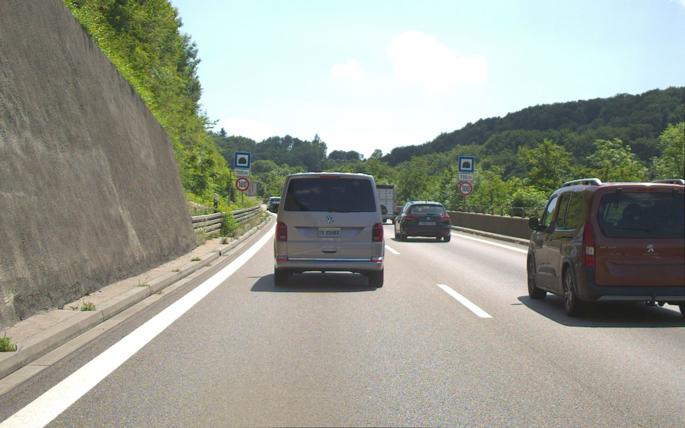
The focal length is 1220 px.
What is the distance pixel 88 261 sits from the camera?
55.3ft

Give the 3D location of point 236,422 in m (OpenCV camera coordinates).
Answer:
(-0.70, 1.42, 8.24)

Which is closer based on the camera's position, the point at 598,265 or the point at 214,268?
the point at 598,265

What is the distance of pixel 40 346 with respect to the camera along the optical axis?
36.6 feet

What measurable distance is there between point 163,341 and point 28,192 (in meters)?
3.15

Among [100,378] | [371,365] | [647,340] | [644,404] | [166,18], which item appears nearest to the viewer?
[644,404]

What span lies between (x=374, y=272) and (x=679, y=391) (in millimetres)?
9779

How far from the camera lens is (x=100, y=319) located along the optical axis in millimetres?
13927

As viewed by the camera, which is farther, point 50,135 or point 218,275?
point 218,275

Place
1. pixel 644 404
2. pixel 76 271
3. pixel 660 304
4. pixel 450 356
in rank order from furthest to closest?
pixel 76 271 > pixel 660 304 > pixel 450 356 > pixel 644 404

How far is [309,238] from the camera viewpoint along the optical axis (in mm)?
19560

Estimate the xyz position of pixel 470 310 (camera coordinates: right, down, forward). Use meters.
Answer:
(1.78, 1.37, 16.74)

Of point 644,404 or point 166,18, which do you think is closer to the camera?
point 644,404

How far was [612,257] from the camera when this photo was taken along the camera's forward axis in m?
14.9

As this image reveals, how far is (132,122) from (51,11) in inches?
232

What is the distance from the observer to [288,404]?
8966 millimetres

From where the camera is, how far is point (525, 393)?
9.67 meters

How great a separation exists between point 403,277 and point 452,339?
10119mm

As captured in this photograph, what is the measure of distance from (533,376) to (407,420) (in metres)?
2.65

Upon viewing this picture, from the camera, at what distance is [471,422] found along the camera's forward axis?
8.29 meters

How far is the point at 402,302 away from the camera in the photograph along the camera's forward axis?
17.8m

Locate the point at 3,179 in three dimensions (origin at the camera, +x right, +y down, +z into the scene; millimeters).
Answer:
(-3727, -333, 13516)

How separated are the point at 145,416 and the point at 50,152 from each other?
855cm
